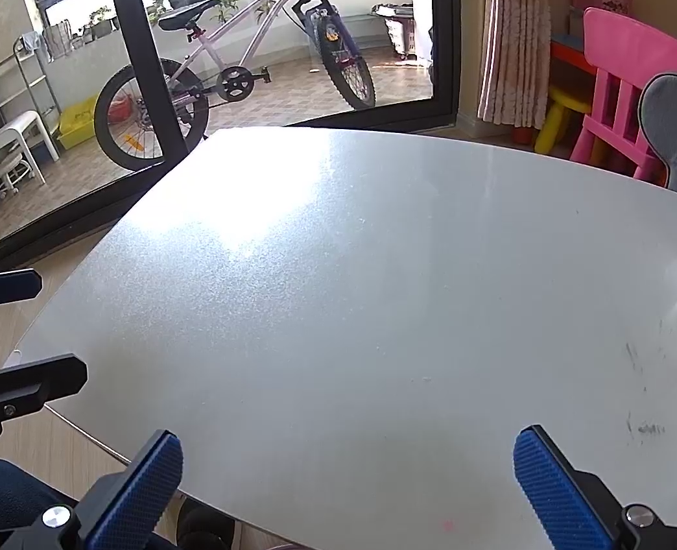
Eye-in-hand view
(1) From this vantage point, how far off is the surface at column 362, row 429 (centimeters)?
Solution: 26.4 cm
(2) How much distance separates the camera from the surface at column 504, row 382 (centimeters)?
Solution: 27.5 cm
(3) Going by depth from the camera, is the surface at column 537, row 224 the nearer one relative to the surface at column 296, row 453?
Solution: No
